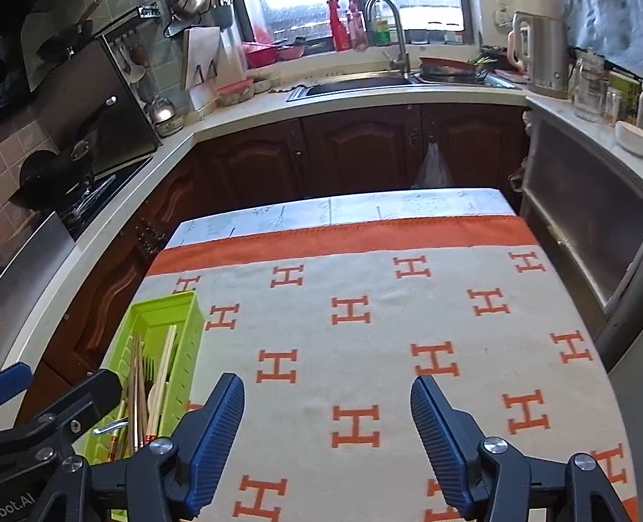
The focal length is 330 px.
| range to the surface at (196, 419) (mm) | 86 |
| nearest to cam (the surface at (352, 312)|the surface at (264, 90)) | surface at (352, 312) |
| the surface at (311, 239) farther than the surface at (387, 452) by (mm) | 268 |
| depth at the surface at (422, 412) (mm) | 100 |
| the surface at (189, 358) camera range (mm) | 363 |
